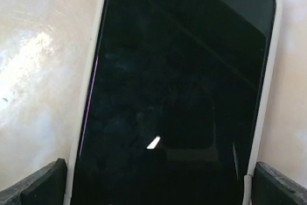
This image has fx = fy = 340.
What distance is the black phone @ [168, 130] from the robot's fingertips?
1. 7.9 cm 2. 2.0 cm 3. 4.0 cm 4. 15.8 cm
2
